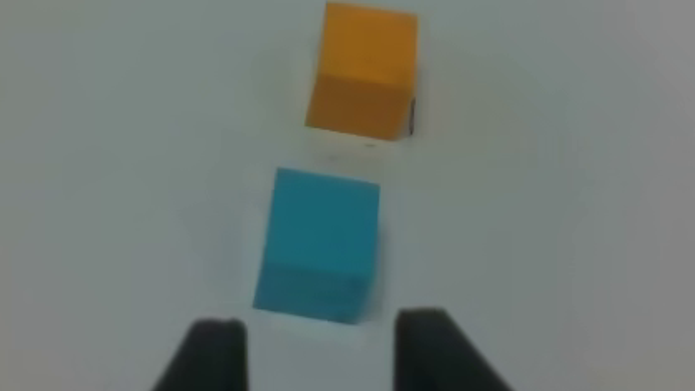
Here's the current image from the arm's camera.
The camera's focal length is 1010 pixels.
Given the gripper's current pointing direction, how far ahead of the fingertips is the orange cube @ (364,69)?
11.2 in.

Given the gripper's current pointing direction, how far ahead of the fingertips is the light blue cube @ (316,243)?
8.5 in.

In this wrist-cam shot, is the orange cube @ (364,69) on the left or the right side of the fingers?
For the orange cube @ (364,69), it's right.

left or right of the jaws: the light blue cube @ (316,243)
right

